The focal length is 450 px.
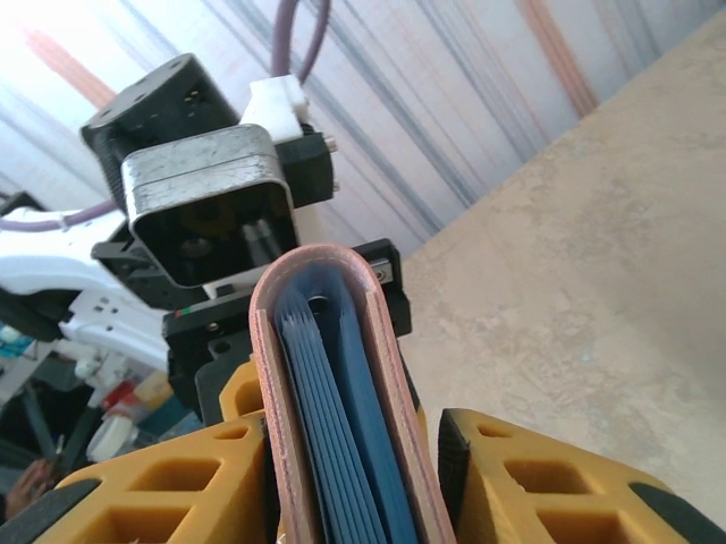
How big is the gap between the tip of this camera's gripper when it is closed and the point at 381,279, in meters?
0.098

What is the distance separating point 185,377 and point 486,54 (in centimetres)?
63.5

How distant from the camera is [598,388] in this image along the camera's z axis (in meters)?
0.377

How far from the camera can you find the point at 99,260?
0.897ft

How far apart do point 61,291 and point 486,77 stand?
0.605 metres

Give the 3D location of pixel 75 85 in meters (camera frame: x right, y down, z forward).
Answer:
(-0.382, -0.247, 0.594)

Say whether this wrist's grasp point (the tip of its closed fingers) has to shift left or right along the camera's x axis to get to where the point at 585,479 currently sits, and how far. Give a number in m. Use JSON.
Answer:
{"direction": "right", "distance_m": 0.032}

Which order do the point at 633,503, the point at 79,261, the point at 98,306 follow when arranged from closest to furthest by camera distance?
the point at 633,503, the point at 79,261, the point at 98,306

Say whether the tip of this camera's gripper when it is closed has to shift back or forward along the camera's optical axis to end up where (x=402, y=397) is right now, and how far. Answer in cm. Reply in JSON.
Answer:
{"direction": "back", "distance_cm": 2.3}

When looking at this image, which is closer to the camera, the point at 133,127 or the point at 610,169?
the point at 133,127

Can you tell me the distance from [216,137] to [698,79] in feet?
2.078

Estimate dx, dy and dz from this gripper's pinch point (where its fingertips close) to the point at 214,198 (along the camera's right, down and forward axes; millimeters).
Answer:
(-39, -52, 24)

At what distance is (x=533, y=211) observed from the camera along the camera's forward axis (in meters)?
0.581

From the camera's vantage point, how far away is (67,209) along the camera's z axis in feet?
2.235

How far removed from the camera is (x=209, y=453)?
0.072 meters

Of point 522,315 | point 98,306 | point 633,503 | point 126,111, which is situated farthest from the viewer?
point 522,315

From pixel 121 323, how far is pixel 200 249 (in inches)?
14.01

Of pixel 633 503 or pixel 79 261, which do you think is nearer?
pixel 633 503

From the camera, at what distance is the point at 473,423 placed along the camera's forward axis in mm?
82

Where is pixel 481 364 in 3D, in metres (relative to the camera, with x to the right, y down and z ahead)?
(0.130, 0.102, 0.479)

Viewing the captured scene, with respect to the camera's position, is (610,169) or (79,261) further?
(610,169)

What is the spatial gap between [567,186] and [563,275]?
150 mm

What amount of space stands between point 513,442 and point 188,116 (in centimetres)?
18.6

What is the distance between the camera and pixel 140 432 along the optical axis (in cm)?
83.8

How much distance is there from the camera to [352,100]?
2.125 feet

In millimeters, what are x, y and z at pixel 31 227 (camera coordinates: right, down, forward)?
(-253, -32, 340)

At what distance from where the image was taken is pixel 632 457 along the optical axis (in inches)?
12.91
